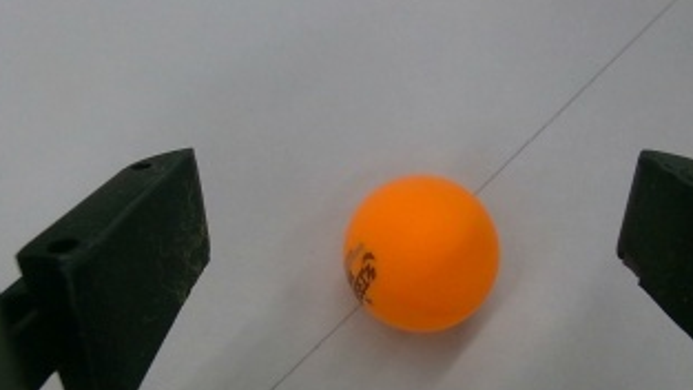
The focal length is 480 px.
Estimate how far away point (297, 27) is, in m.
0.175
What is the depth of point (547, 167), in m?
0.159
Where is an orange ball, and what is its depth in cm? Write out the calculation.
Location: (421, 253)
Opposite edges: (344, 253), (499, 253)
Size in pixels = 499 - 344 = 155 px
Real size ~ 3.6 cm
Depth = focal length * real size / size in pixels = 480 * 3.6 / 155 = 11.1 cm
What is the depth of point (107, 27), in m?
0.170
